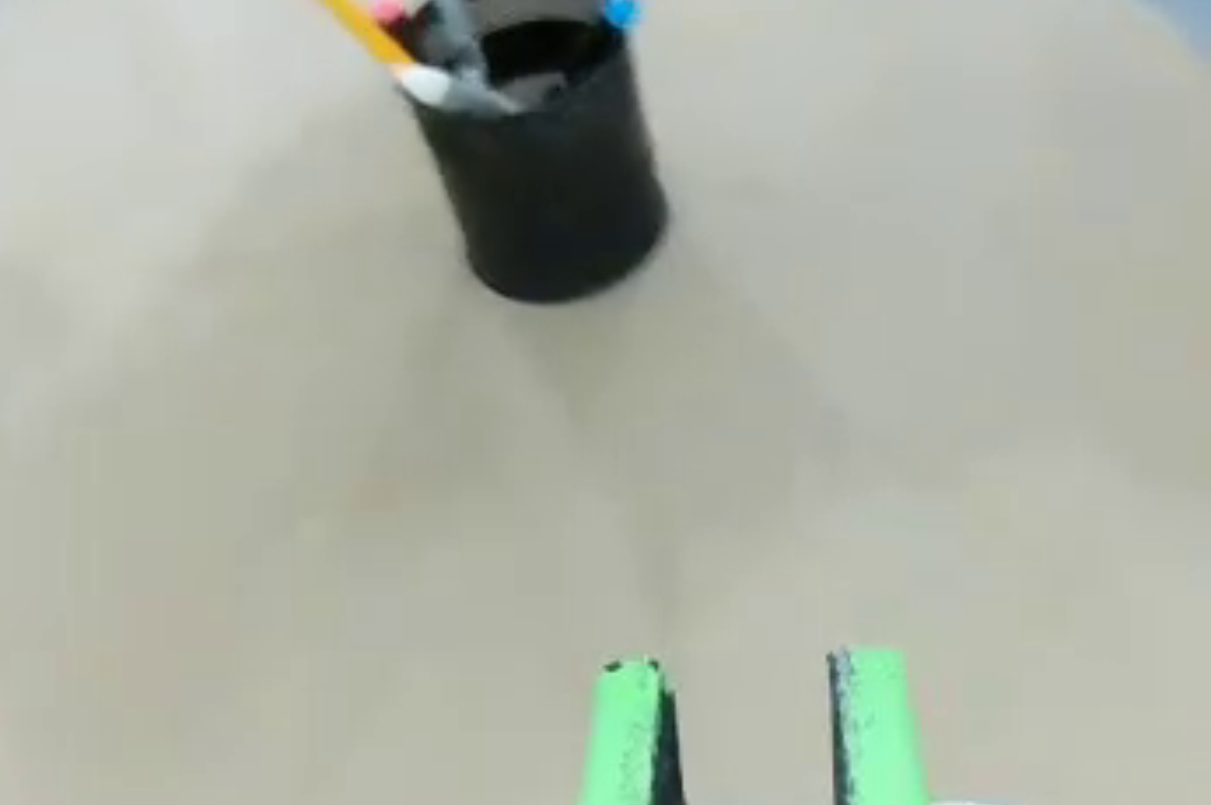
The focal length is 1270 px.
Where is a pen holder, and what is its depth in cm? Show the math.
Location: (554, 190)
Edge pixels: (435, 161), (637, 102)
Apparent size = sqrt((637 - 435)^2 + (161 - 102)^2) = 210 px
Physical size ≈ 7.0 cm
Distance = focal length * physical size / apparent size = 1270 * 7.0 / 210 = 42.3 cm
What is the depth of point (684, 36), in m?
0.53
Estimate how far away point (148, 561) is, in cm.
42.1
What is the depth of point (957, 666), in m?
0.38
